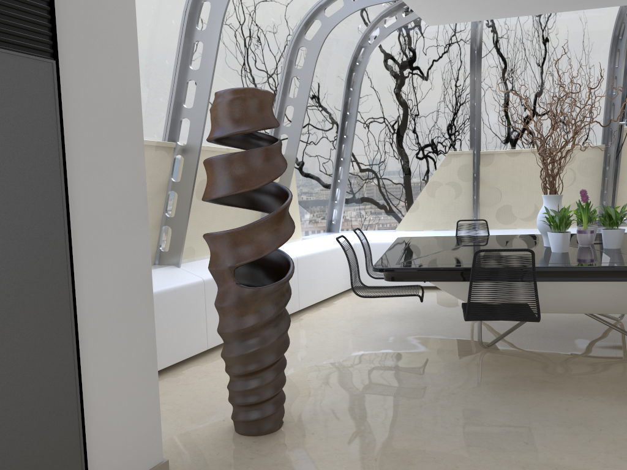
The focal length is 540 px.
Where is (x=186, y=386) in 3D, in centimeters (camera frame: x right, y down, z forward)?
(-87, 103, 370)

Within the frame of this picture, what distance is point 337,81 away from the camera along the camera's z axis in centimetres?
663

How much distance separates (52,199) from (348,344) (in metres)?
3.06

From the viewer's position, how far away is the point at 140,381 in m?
2.41

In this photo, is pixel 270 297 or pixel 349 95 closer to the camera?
pixel 270 297

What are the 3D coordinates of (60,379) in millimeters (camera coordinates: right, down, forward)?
(-944, 541, 2030)

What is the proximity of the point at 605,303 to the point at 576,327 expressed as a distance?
1.08 metres

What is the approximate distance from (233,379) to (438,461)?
3.65 feet

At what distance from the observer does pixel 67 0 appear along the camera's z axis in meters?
2.07

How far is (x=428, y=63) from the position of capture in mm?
6627

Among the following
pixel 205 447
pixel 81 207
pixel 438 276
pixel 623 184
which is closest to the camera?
pixel 81 207

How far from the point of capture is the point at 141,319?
7.93ft

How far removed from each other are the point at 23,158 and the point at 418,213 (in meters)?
5.91

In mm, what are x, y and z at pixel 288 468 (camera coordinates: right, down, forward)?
(-116, 1091, 2535)

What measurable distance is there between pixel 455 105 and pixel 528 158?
44.1 inches

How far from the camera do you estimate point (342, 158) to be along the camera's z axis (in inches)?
287

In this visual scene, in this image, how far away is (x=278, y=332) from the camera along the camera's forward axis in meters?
2.85

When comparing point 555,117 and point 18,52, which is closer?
point 18,52

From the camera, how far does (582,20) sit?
6001mm

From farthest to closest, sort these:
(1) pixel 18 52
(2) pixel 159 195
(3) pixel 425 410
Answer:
(2) pixel 159 195 → (3) pixel 425 410 → (1) pixel 18 52

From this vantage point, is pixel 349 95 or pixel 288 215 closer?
pixel 288 215

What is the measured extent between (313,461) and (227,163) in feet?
4.94

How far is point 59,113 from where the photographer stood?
202 cm
